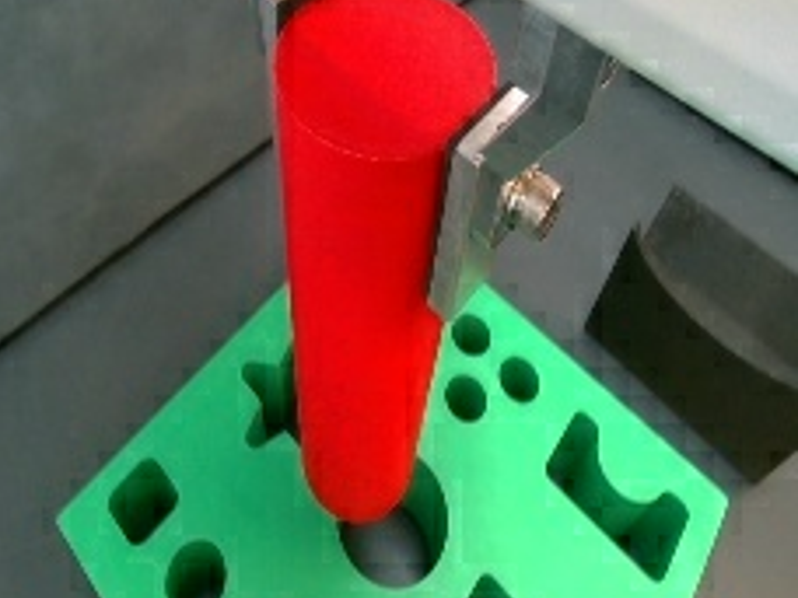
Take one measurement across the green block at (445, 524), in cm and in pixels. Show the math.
Actual span ≈ 30.9 cm
Edges: (61, 524), (719, 524)
Apparent span = 719 - 61 = 658 px
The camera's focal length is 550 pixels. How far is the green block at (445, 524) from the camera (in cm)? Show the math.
Depth = focal length · actual span / apparent span = 550 · 30.9 / 658 = 25.8 cm
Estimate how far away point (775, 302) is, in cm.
35.6
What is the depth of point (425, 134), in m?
0.112
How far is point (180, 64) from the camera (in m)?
0.396
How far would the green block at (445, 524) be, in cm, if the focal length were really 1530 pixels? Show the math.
Depth = focal length · actual span / apparent span = 1530 · 30.9 / 658 = 71.8 cm
